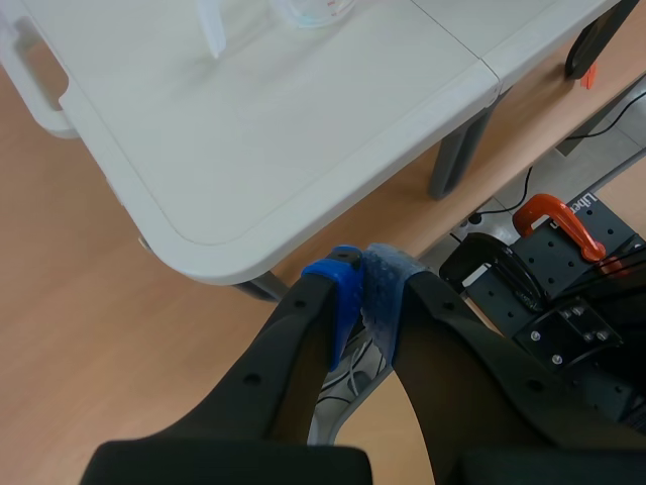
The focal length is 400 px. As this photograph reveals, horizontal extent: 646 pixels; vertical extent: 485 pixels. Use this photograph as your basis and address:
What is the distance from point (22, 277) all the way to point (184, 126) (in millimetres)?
412

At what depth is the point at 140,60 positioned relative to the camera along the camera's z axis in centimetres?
32.0

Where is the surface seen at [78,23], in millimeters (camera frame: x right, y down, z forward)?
(-213, -194, 336)

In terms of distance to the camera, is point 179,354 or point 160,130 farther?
point 179,354

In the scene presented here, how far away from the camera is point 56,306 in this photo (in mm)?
521

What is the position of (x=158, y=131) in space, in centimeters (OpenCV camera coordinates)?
(-12.6, -8.9, 29.7)

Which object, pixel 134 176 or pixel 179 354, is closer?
pixel 134 176

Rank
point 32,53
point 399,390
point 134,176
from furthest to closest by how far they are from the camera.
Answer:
point 399,390 → point 32,53 → point 134,176

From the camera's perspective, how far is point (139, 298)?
0.512 meters

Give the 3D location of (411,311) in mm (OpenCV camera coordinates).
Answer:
(22, 16, 103)

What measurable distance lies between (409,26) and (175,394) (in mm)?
459

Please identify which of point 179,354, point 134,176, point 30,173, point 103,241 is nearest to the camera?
point 134,176

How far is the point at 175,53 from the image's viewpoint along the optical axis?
1.047 ft

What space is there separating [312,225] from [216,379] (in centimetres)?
29.0

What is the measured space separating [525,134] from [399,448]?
40.9 cm

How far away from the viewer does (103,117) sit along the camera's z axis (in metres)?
0.304

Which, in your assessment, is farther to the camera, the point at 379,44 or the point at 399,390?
the point at 399,390

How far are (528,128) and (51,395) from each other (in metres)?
0.693

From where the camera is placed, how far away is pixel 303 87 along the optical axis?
0.298m

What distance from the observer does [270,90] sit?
0.986ft

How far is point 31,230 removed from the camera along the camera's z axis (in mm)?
554

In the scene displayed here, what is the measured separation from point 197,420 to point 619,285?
374mm

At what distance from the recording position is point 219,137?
0.958ft
